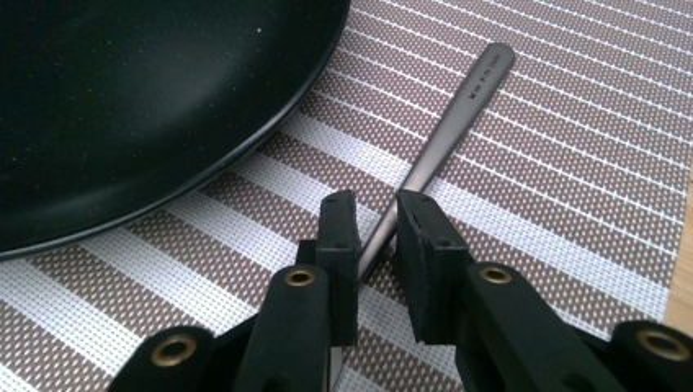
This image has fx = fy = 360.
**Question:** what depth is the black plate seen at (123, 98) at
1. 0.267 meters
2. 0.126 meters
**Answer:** 2

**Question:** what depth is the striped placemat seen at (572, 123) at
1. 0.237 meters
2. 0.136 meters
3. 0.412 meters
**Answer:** 2

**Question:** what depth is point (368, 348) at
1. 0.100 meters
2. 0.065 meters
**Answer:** 1

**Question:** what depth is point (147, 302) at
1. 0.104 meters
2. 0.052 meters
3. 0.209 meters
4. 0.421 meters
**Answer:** 1

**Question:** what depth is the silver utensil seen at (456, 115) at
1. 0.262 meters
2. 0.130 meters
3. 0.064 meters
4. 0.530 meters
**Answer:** 2

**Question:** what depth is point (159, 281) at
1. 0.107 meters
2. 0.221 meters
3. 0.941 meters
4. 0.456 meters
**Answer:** 1

